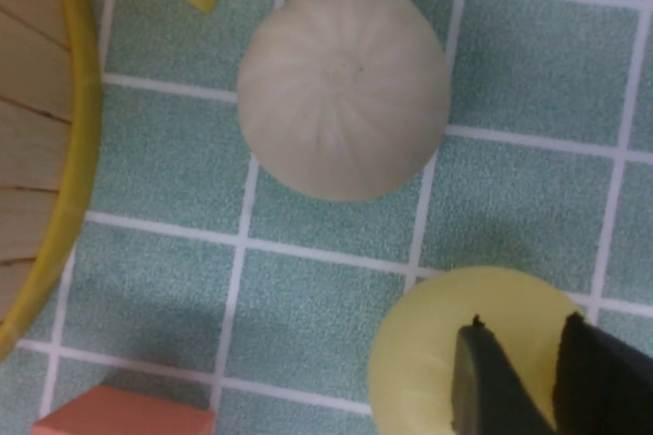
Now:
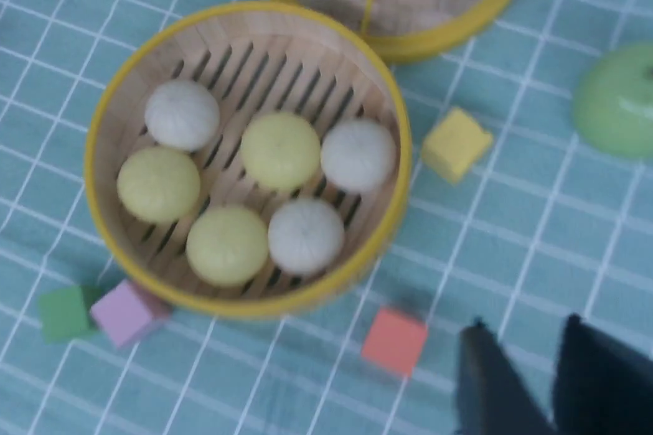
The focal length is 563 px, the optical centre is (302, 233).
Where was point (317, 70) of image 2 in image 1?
out of view
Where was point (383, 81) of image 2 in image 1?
out of view
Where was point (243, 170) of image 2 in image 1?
out of view
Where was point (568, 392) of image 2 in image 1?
on the gripper
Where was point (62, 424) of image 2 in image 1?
out of view
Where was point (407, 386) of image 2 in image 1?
out of view
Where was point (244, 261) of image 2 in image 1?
out of view
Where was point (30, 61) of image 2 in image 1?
out of view
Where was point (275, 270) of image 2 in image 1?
out of view
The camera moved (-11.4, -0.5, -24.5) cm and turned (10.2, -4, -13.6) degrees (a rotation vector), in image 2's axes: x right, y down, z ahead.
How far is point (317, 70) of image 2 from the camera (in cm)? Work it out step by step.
Same point in image 1: out of view, so can't triangulate
Estimated depth ≈ 42.3 cm
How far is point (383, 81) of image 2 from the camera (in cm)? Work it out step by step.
Same point in image 1: out of view, so can't triangulate
Estimated depth ≈ 37.5 cm
